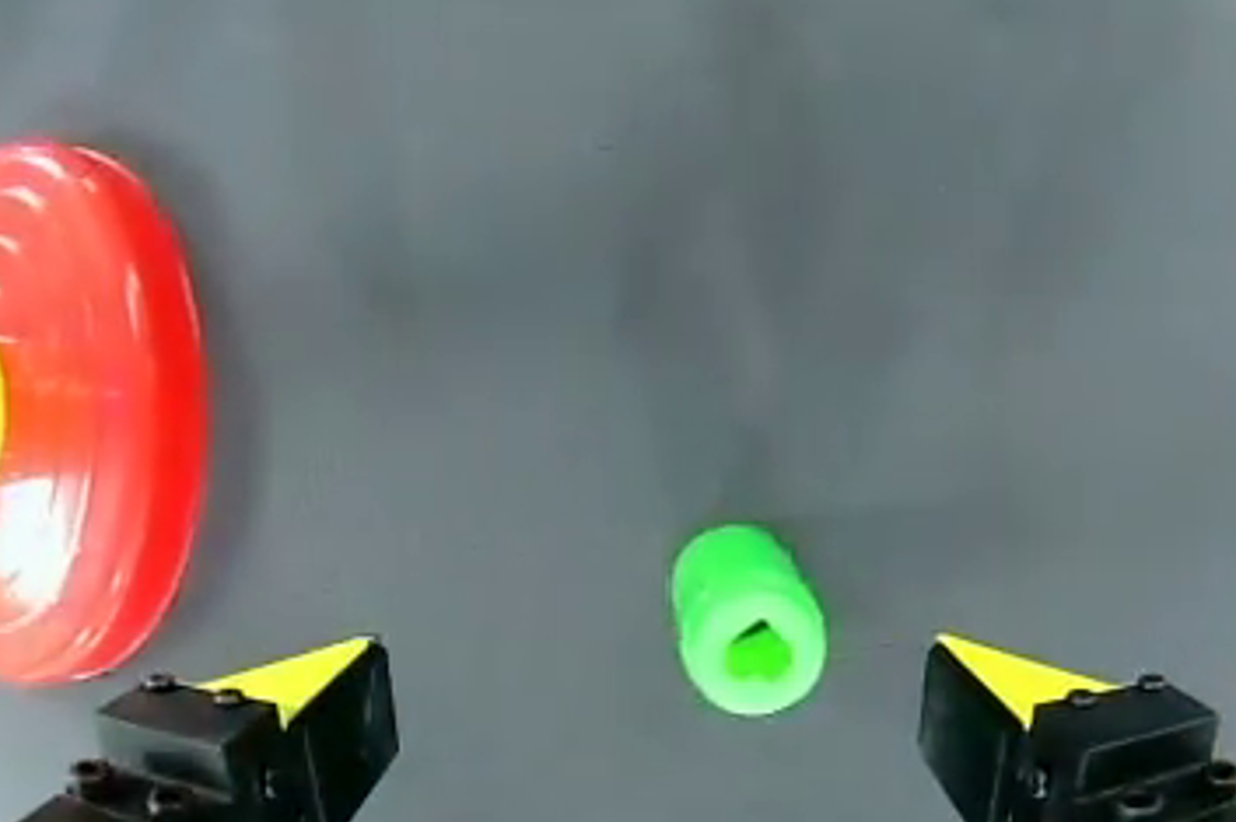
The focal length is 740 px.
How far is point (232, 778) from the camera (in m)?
0.070
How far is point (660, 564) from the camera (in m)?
0.168
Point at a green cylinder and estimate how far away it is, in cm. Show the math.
Pixel: (751, 624)
Edge pixels: (677, 632), (818, 608)
Apparent size = sqrt((818 - 677)^2 + (632 - 608)^2) = 143 px
Actual size ≈ 2.4 cm
Depth = focal length * actual size / apparent size = 740 * 2.4 / 143 = 12.4 cm
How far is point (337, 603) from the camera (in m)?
0.169
